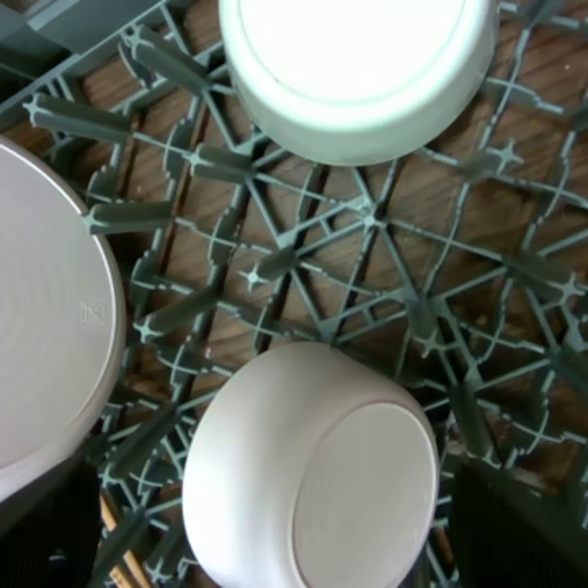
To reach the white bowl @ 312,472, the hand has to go right.
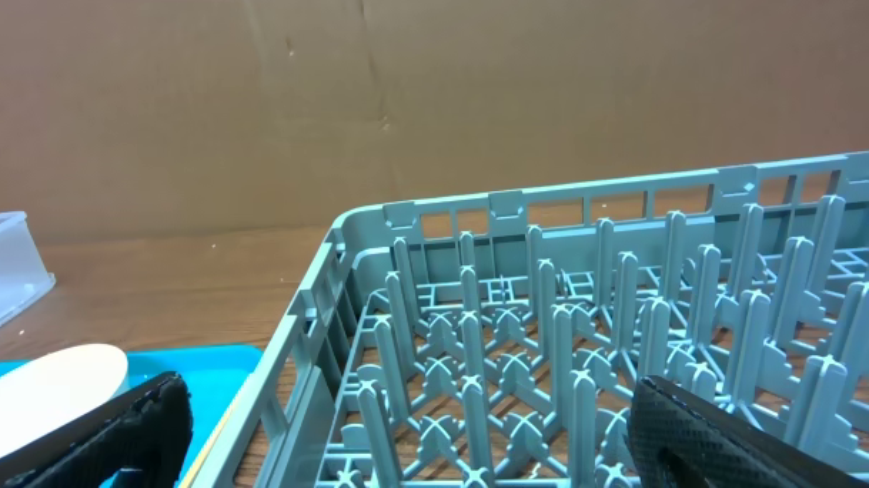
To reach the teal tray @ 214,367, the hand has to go left.
